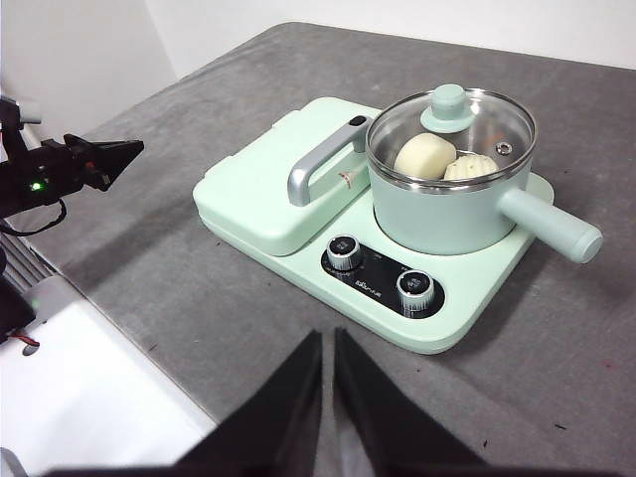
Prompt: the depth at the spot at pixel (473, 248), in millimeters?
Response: around 434 millimeters

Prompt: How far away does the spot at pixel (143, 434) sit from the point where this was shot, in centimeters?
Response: around 42.4 centimeters

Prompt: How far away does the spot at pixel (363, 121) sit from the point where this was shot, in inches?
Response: around 20.0 inches

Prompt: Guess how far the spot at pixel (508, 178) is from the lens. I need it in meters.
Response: around 0.385 meters

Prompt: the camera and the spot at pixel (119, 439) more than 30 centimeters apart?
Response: yes

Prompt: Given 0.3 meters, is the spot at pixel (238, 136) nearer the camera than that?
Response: no

